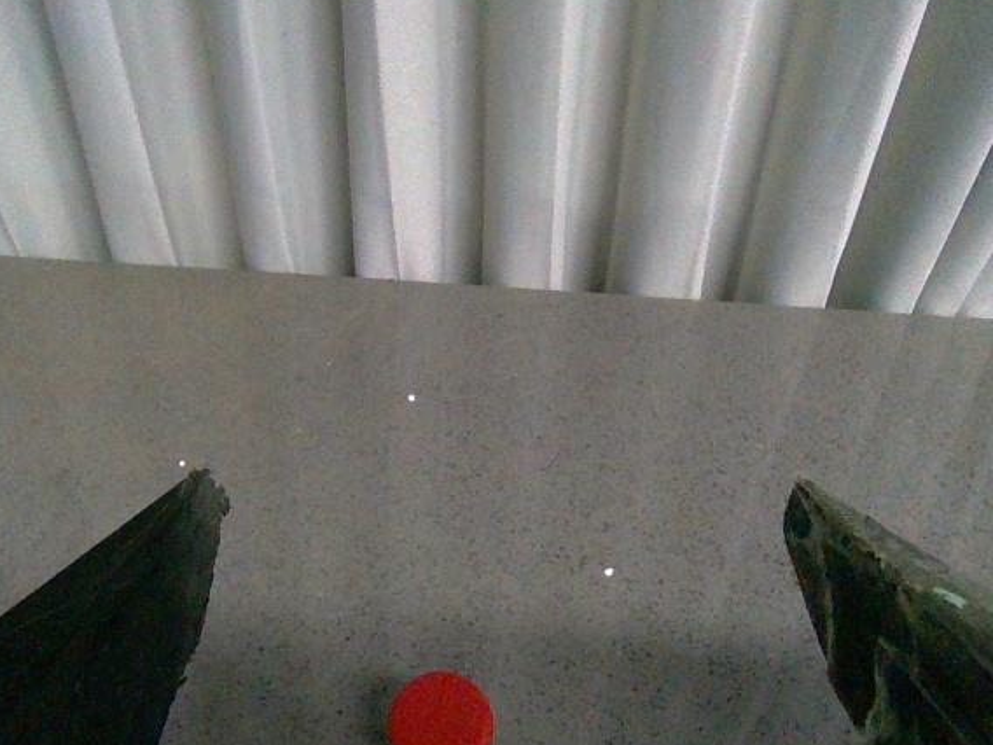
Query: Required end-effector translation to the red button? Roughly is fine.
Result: 0 in to the left, 7 in down and 3 in forward in the hand's frame.
